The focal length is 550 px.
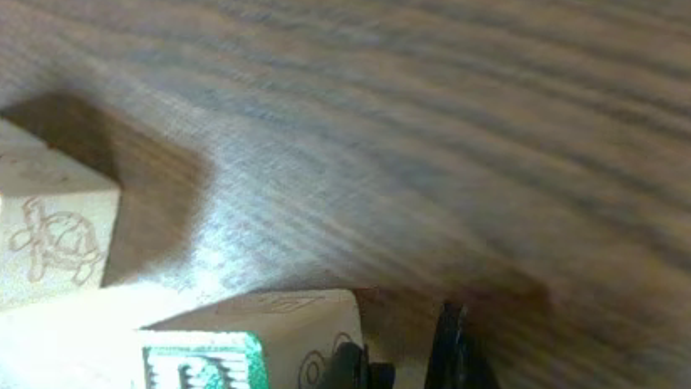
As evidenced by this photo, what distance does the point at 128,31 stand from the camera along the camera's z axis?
135 millimetres

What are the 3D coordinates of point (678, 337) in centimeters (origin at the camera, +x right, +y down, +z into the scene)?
(5.2, 2.2, 8.2)

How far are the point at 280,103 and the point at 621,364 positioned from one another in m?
0.080

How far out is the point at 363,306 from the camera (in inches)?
4.28

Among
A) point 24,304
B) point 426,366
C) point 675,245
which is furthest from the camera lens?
point 24,304

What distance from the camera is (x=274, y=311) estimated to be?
10.0 cm

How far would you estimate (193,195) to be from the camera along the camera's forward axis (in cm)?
12.8

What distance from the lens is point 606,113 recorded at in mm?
85

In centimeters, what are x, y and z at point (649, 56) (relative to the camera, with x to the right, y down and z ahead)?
(4.7, -2.1, 8.1)

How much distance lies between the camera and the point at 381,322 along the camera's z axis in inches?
4.21

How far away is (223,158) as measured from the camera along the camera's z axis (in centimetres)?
12.3

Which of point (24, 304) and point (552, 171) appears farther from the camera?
point (24, 304)

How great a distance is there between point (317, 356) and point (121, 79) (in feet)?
0.284

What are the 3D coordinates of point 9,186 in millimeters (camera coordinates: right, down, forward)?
(-71, -2, 119)

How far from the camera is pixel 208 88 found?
0.124 meters

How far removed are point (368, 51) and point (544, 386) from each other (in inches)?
2.70

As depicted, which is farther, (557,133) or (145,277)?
(145,277)

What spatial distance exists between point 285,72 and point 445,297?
56mm

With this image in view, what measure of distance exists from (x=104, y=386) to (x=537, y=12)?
0.455 feet

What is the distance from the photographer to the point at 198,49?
0.407 feet

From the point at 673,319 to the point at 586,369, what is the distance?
16mm

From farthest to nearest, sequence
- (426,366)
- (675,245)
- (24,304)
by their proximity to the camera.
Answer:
(24,304) → (426,366) → (675,245)

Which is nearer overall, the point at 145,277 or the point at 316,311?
the point at 316,311
